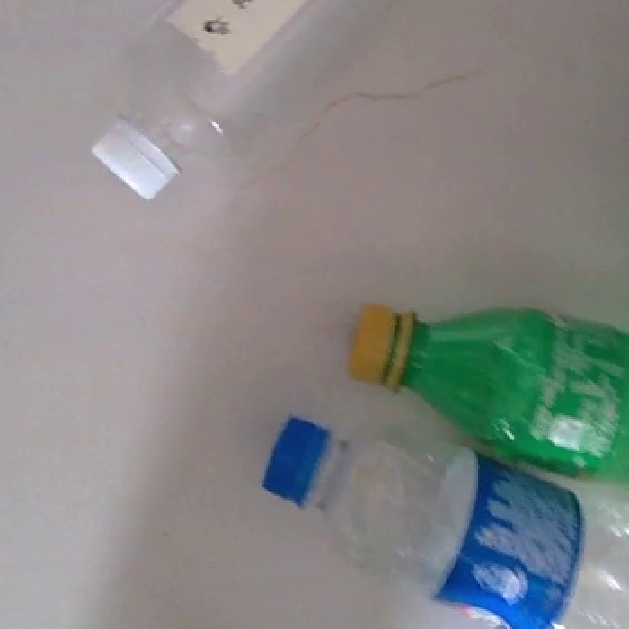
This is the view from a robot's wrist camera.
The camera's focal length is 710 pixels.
Input: Starting at the green bottle seen at (565, 396) in the picture, which horizontal direction leads away from the translucent whitish plastic bottle seen at (234, 58), left or right? Return JSON.
Output: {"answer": "right"}
Input: Would nudging the green bottle seen at (565, 396) rightward in the camera's view give it more room from the translucent whitish plastic bottle seen at (234, 58)? Return JSON.
Output: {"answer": "yes"}
